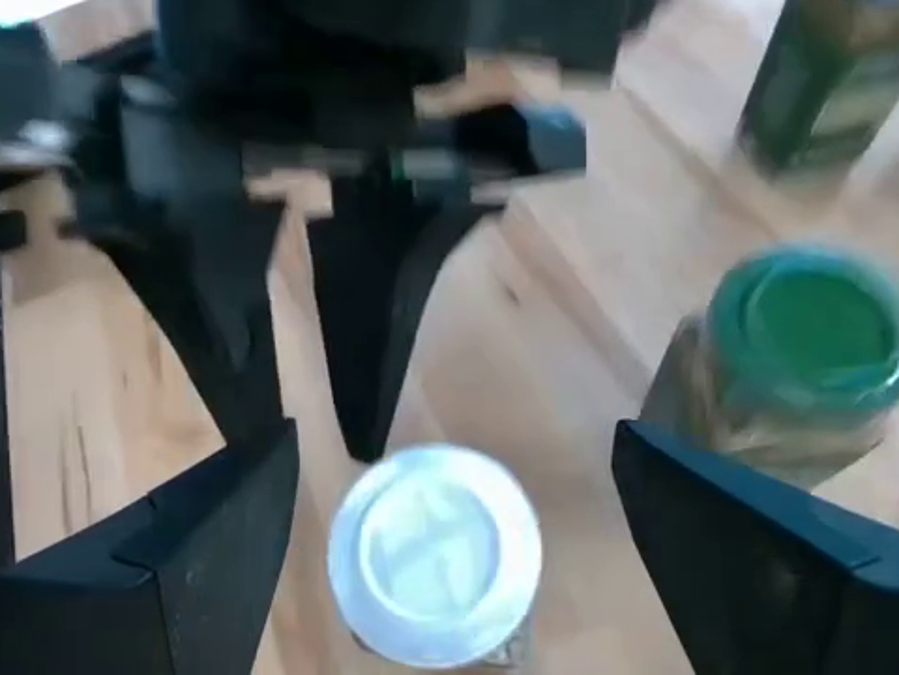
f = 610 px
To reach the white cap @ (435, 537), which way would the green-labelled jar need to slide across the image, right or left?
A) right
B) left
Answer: B
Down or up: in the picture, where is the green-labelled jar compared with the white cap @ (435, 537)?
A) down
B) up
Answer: B
